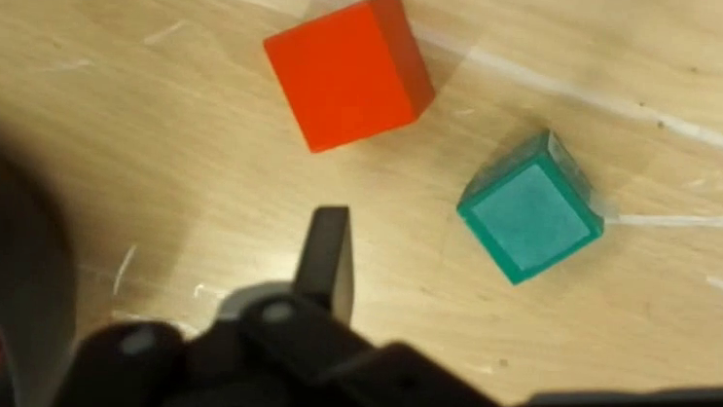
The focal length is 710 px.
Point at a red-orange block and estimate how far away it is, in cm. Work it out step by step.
Location: (348, 64)
Endpoints: (329, 13), (373, 134)
Apparent size = sqrt((373 - 329)^2 + (134 - 13)^2) = 129 px
Real size ≈ 3.9 cm
Depth = focal length * real size / apparent size = 710 * 3.9 / 129 = 21.5 cm
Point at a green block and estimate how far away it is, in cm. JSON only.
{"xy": [525, 213], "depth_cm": 21.9}
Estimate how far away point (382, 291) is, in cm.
28.2
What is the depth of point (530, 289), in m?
0.266
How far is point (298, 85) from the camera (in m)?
0.224
